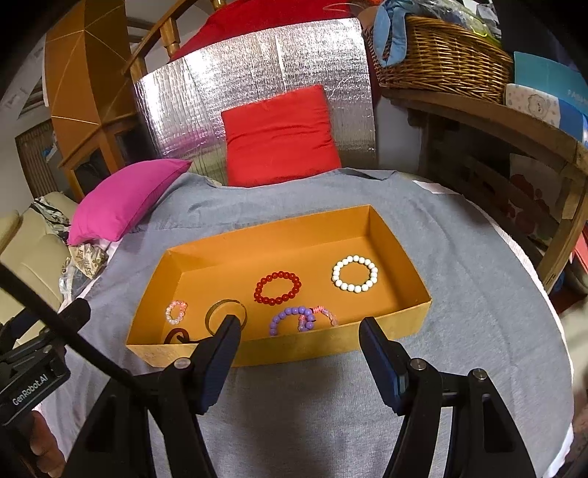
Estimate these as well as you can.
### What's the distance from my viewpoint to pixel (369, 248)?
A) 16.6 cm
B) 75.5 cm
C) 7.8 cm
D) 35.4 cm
D

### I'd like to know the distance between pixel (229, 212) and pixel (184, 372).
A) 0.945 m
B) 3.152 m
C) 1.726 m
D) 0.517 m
D

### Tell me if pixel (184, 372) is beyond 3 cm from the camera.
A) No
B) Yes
B

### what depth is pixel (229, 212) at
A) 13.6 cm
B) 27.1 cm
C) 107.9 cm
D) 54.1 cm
D

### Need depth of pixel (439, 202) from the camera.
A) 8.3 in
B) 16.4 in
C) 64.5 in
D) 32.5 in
B

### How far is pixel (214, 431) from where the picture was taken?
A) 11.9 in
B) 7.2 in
B

